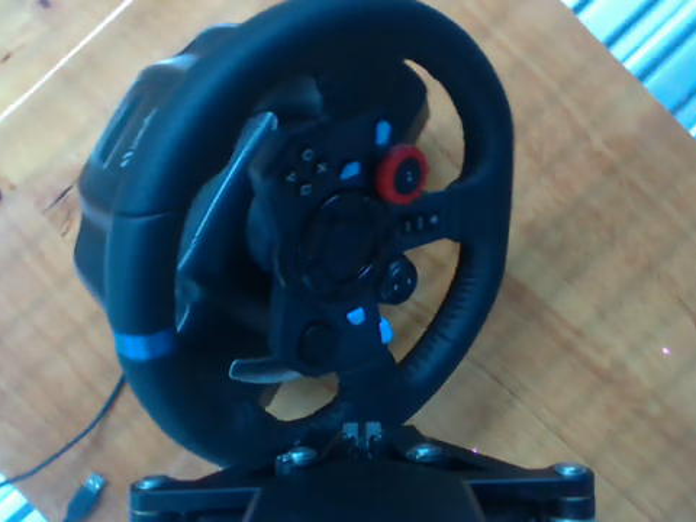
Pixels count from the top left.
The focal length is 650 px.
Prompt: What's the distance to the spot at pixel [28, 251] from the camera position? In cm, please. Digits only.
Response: 54.3

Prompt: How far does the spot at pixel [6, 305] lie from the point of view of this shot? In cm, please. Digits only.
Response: 54.1

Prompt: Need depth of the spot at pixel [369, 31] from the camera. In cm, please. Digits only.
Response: 31.7

